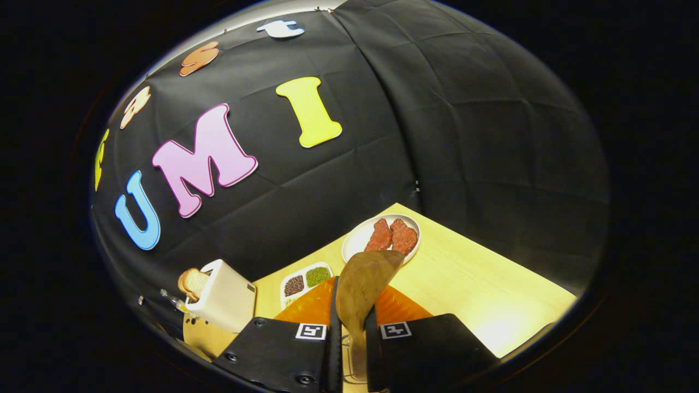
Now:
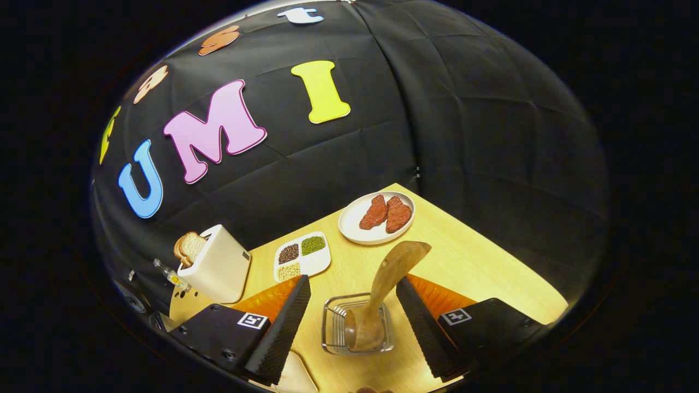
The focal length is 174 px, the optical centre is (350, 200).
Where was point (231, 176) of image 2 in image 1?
[226, 208]
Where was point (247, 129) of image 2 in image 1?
[236, 159]
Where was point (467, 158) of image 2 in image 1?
[466, 167]
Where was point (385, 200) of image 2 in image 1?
[388, 223]
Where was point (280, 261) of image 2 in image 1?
[287, 293]
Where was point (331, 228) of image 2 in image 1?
[334, 258]
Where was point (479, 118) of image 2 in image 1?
[474, 124]
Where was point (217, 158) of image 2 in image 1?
[209, 191]
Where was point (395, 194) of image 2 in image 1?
[397, 216]
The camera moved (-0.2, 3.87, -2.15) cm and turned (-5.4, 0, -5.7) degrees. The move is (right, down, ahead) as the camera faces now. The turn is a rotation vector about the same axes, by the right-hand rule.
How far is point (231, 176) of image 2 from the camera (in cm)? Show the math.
In image 1: (226, 208)
Lens distortion: too large to triangulate
Depth ≈ 50.5 cm
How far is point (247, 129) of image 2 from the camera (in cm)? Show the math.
In image 1: (236, 159)
Lens distortion: too large to triangulate
Depth ≈ 47.5 cm
